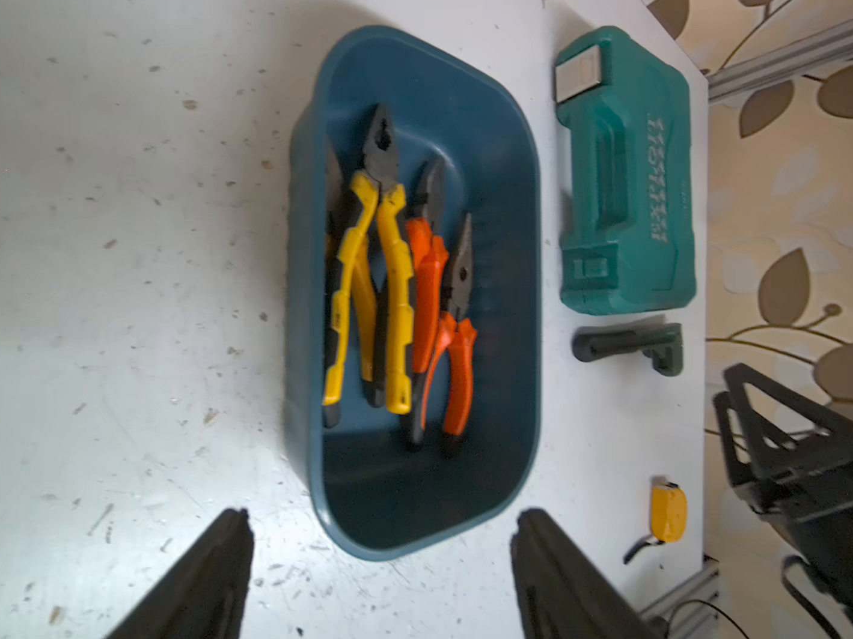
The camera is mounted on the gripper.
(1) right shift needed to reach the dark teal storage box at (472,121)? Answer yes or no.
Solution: yes
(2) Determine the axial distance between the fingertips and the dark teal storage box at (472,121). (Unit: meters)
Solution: ~0.227 meters
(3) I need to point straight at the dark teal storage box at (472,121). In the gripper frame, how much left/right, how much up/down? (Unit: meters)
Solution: right 0.059 meters; up 0.066 meters
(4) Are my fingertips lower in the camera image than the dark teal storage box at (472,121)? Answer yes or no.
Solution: yes
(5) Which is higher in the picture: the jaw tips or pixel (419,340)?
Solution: pixel (419,340)
